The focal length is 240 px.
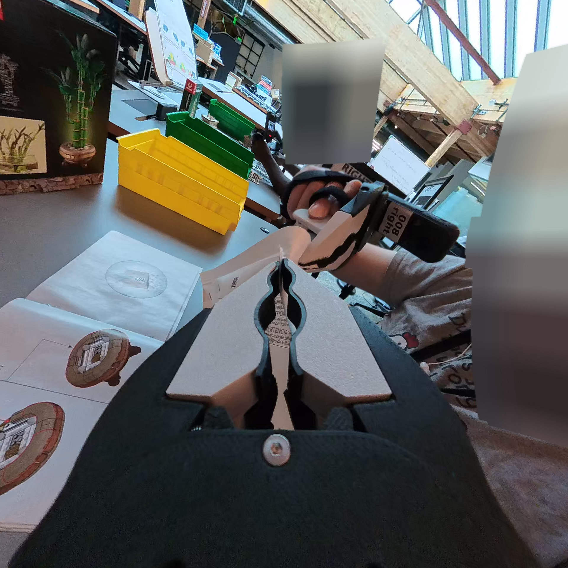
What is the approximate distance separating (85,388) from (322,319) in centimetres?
30.5

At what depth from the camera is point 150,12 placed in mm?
973

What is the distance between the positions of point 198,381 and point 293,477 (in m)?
0.036

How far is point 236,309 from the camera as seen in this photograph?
0.095 meters

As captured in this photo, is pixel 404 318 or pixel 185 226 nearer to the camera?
pixel 404 318

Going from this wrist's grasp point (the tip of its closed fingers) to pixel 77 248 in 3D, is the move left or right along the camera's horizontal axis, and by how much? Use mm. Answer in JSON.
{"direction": "left", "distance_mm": 329}

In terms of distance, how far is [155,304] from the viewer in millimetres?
382

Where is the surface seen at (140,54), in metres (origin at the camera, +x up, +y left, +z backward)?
(3.966, 2.469, -4.114)

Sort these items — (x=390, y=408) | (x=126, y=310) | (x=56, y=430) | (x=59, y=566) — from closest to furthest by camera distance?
(x=59, y=566), (x=390, y=408), (x=56, y=430), (x=126, y=310)

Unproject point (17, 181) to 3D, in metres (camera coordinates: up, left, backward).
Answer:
(0.164, 0.427, -0.382)

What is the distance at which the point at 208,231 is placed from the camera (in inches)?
24.28

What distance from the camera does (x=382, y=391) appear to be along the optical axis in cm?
6.5

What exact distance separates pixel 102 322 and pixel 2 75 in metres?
0.338

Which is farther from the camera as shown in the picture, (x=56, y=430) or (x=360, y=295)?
(x=360, y=295)

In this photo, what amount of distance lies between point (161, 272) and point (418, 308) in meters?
0.468

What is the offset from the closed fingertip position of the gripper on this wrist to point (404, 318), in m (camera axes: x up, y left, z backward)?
(-0.077, -0.219, -0.279)

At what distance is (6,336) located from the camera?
25.4 cm

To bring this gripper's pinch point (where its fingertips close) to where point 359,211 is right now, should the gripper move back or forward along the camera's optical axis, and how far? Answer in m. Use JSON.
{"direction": "forward", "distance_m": 0.062}

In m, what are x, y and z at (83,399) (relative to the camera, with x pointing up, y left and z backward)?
(-0.123, 0.213, -0.254)

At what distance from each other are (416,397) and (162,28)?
1603 millimetres

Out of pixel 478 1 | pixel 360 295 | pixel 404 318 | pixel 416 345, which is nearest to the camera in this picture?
pixel 416 345

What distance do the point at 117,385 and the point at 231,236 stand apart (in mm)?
458

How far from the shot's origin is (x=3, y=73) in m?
0.303

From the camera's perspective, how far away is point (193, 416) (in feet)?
0.197

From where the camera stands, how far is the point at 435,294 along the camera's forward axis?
16.05 inches

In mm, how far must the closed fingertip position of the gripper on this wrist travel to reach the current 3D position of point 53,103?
489

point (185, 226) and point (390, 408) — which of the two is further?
point (185, 226)
